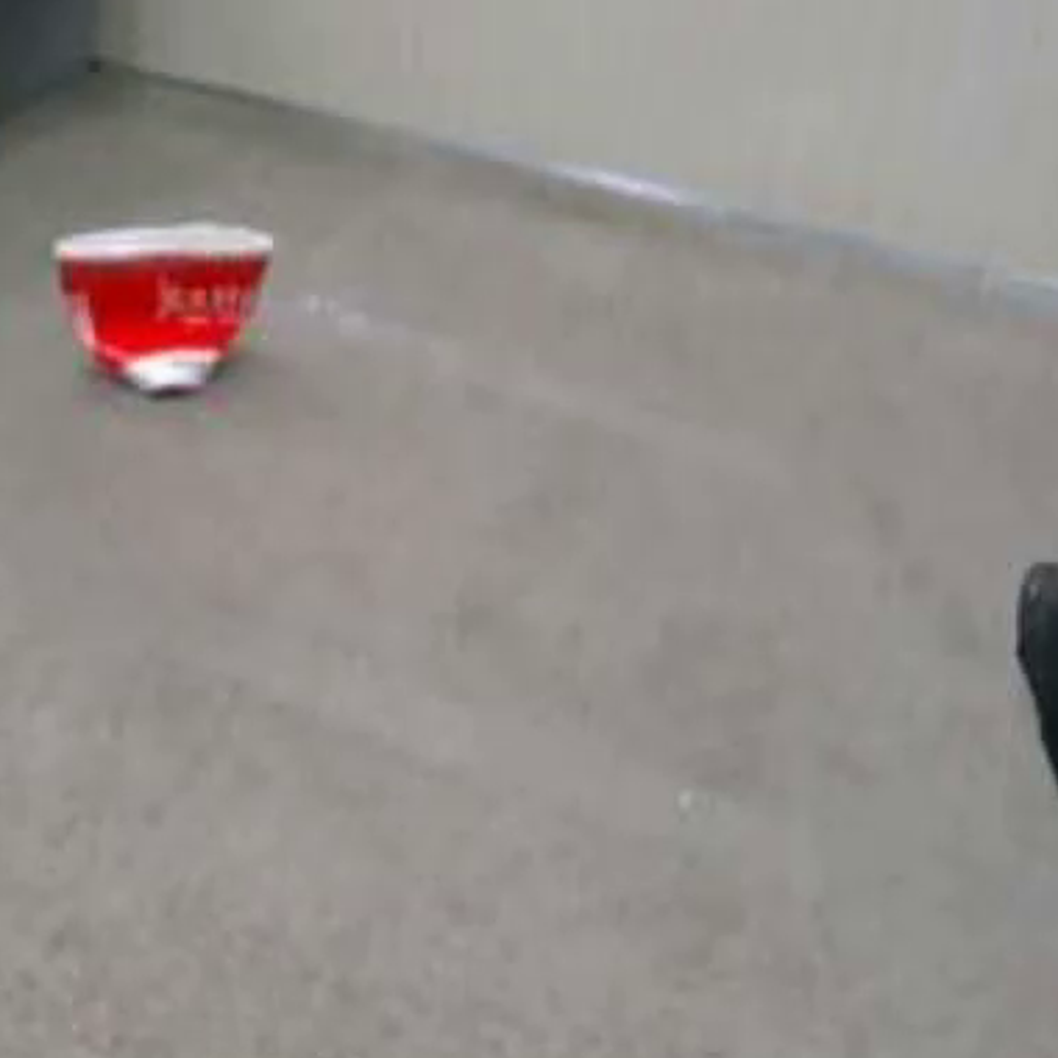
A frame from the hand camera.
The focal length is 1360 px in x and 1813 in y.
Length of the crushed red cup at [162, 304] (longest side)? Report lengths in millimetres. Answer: I'd guess 141 millimetres.
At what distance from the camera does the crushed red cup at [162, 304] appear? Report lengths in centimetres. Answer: 99.0 centimetres from the camera.
